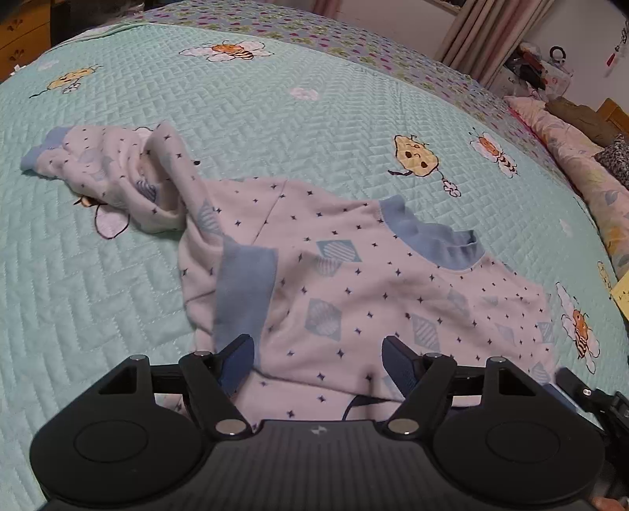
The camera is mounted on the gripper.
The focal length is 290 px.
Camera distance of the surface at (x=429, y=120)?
47.2 centimetres
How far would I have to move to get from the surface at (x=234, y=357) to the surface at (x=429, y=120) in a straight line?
54.2 centimetres
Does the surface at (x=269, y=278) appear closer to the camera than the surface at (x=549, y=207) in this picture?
yes
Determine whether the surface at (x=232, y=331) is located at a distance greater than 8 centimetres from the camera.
yes
